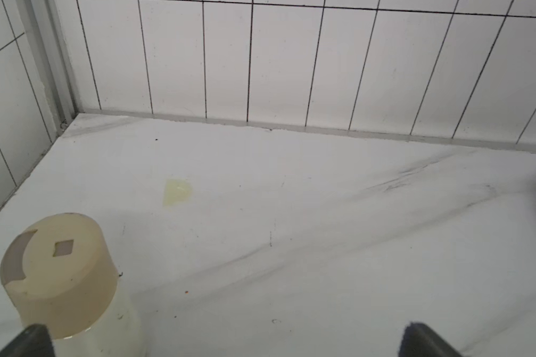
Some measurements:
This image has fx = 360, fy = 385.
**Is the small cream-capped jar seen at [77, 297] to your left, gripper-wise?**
yep

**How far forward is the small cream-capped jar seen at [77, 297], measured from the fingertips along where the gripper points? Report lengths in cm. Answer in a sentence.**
Depth-wise, along the approach, the small cream-capped jar seen at [77, 297] lies in front of the fingers by 5.6cm.

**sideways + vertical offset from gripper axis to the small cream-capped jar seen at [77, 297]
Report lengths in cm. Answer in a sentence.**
To center the small cream-capped jar seen at [77, 297] on the tool axis, the gripper moves 6.5cm left and 5.0cm down.

